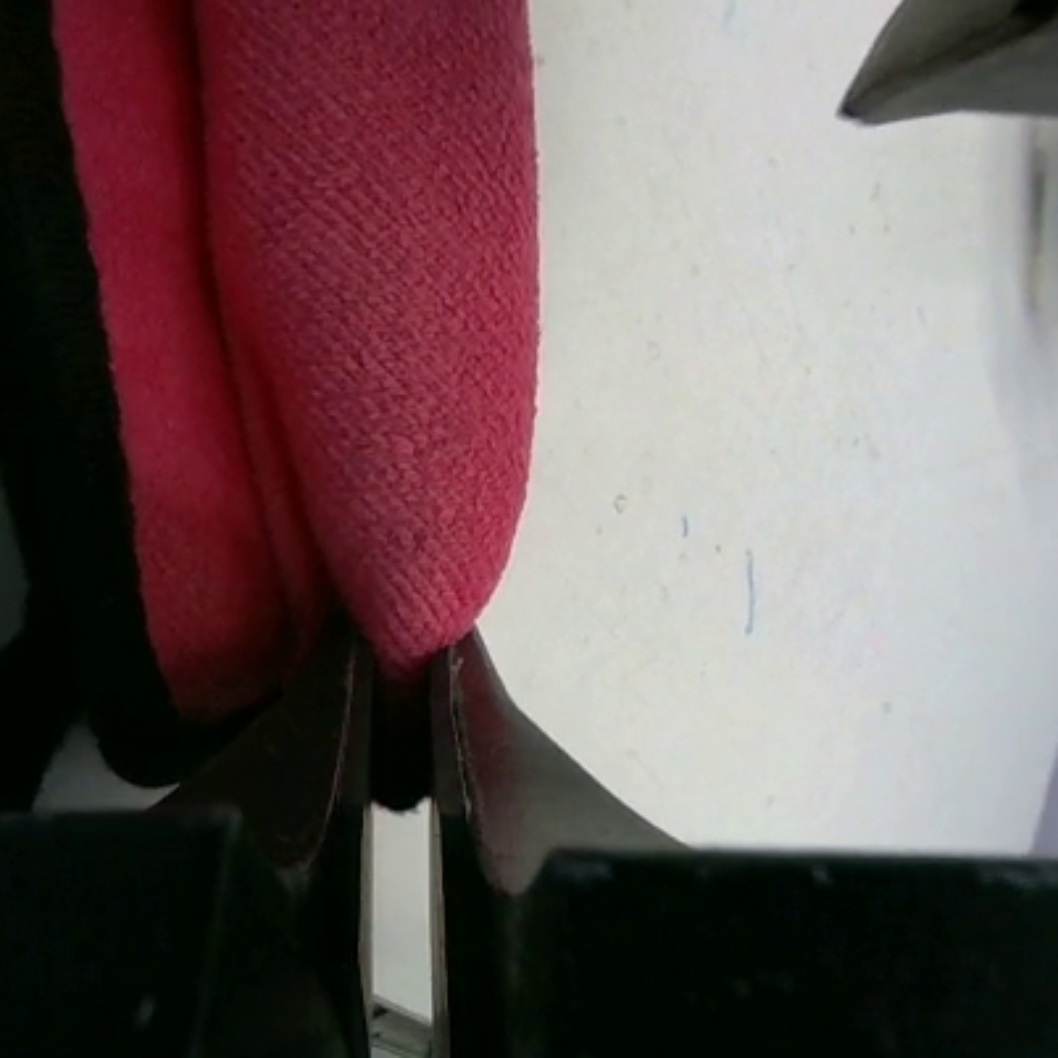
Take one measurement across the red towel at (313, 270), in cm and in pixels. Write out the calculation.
Physical size ≈ 5.2 cm
Opposite edges: (104, 296), (532, 243)
Size in pixels = √((532 - 104)² + (296 - 243)²) = 431 px
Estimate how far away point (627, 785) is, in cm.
25.3
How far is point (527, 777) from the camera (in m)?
0.089
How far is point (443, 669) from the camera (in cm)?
12.1
